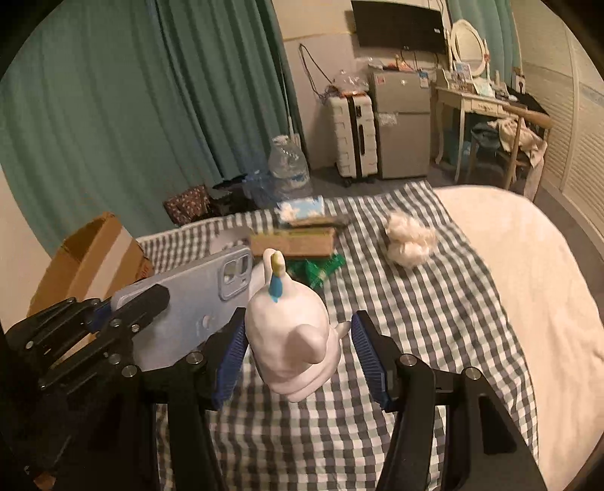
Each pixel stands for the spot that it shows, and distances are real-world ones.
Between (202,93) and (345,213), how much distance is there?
180.4 cm

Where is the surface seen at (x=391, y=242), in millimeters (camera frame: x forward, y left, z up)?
(297, -120, 14)

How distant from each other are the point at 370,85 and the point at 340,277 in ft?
4.525

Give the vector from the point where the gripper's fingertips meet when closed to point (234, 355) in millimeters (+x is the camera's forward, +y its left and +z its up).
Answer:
(-46, 28, -4)

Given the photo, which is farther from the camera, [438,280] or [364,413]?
[438,280]

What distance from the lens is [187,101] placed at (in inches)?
54.56

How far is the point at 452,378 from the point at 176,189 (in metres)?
1.768

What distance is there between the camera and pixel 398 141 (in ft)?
4.195

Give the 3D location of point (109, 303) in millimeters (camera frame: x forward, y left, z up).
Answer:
(102, 116, -30)

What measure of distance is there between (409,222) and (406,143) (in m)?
1.318

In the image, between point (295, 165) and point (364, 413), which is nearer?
point (364, 413)

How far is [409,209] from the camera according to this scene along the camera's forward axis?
33.0cm

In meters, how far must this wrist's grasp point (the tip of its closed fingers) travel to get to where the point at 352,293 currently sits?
0.145

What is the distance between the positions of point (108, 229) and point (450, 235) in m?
0.511

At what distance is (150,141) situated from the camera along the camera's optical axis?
1.132 m

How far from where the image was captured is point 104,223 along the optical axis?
258 millimetres

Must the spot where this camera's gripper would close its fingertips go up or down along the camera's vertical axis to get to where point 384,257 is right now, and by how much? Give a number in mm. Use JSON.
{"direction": "up", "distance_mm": 32}

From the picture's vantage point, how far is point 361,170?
57.07 inches

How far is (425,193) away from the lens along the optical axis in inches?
13.34

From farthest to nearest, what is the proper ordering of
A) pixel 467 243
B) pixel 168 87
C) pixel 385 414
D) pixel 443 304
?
1. pixel 168 87
2. pixel 467 243
3. pixel 443 304
4. pixel 385 414

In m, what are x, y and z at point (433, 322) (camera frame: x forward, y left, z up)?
(0.218, -0.144, -0.075)

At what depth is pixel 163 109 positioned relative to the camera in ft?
3.938

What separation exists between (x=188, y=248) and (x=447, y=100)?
69.53 inches

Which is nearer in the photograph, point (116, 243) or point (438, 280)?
point (438, 280)

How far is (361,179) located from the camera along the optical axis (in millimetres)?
1524

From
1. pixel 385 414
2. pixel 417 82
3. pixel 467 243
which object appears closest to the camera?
pixel 385 414

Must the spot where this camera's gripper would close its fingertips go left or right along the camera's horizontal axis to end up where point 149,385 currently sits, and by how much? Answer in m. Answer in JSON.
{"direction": "left", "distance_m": 0.053}
